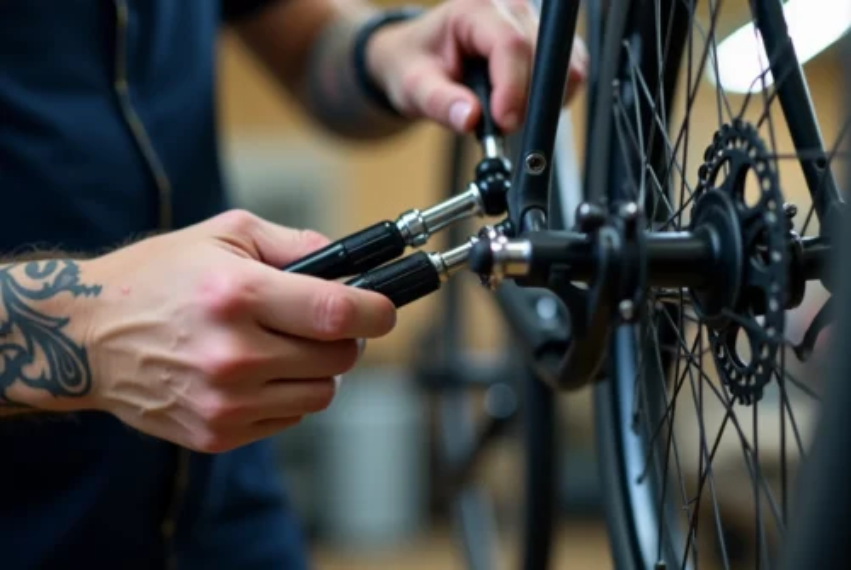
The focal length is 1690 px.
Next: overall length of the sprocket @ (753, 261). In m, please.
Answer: 0.116 m
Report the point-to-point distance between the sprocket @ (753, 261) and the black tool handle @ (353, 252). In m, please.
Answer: 0.194 m
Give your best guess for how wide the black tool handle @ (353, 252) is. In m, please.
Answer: 0.017 m
